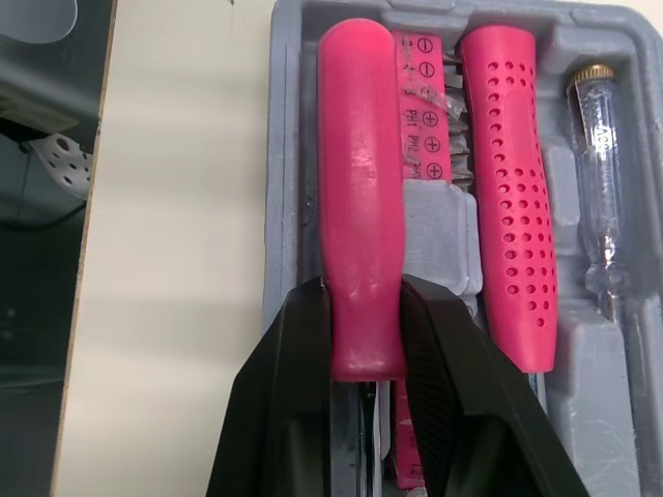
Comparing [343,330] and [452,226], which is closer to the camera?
[343,330]

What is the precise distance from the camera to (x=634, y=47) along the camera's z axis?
121mm

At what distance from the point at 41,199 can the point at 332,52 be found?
85.4cm

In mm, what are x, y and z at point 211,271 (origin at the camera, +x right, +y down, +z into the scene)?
(-36, 6, 119)

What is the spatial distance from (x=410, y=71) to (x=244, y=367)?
0.302 feet

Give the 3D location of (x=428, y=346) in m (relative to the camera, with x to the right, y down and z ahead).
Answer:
(0.017, 0.016, 0.070)

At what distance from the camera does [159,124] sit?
124mm

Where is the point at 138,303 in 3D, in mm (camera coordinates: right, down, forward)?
(-56, 15, 116)

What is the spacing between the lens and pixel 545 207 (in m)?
0.11

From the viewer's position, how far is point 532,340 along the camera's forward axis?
0.10 metres

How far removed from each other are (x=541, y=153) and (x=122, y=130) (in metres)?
0.13

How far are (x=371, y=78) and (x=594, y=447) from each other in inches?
4.32

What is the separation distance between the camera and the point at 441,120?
114 millimetres

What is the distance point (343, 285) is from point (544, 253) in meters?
0.06

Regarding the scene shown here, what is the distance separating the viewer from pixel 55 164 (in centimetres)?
60.4

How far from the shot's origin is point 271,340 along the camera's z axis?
0.07 m

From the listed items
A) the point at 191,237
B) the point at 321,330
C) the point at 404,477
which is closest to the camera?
the point at 321,330

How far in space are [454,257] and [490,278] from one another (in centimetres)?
1.3

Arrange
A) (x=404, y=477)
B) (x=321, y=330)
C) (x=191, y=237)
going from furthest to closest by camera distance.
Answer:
(x=191, y=237)
(x=404, y=477)
(x=321, y=330)

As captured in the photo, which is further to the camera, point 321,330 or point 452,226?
point 452,226

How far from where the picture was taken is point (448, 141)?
11.3 centimetres

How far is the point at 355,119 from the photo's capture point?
9.5 cm
